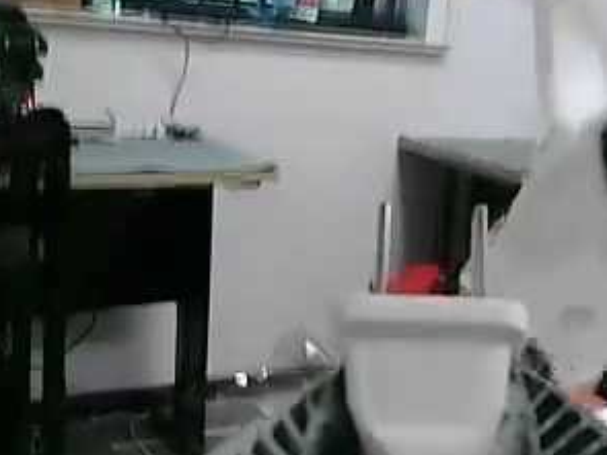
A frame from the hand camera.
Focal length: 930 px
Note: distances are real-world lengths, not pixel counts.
Checking: how far is the spot at pixel (x=233, y=48) from the spot at pixel (x=408, y=398)? No need to be exact. -> 2.0 m
Does the spot at pixel (x=408, y=398) lie beyond 0.09 m of the camera? True or false? -> True
Tell me the distance between the camera and the spot at pixel (x=235, y=73). No need to be exact. -> 2.1 m
The spot at pixel (x=221, y=97) — depth? No need to be exact. -> 2.1 m
How far does the camera sit from the spot at pixel (x=340, y=239)? No need to be exact. -> 2.3 m
Camera distance of the spot at pixel (x=233, y=48)? No need to be exact. -> 2.1 m
What's the depth to the spot at pixel (x=297, y=87)? No need to be exact. -> 2.1 m
